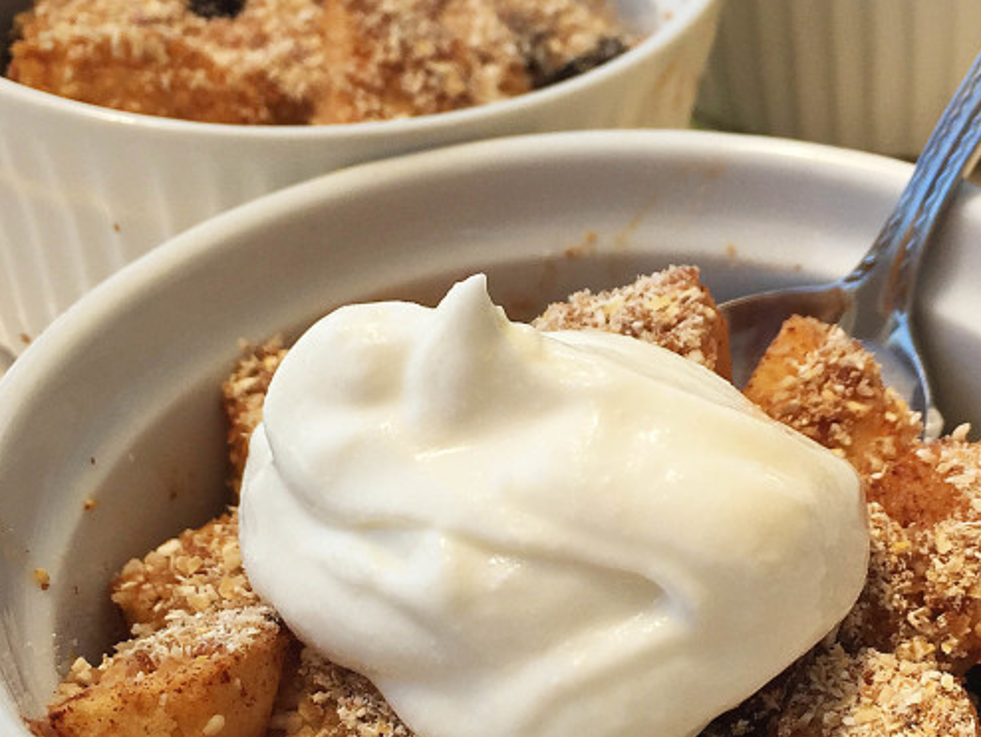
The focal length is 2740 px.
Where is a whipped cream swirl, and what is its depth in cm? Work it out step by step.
Position in the image: (541, 533)
Endpoints: (253, 453), (844, 612)
Size in the image = sqrt((844 - 253)^2 + (612 - 453)^2) = 612 px
Real size: about 4.3 cm
Depth = focal length * real size / size in the image = 2740 * 4.3 / 612 = 19.3 cm
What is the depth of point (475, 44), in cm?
28.0
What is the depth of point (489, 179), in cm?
24.7
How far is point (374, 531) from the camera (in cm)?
19.7
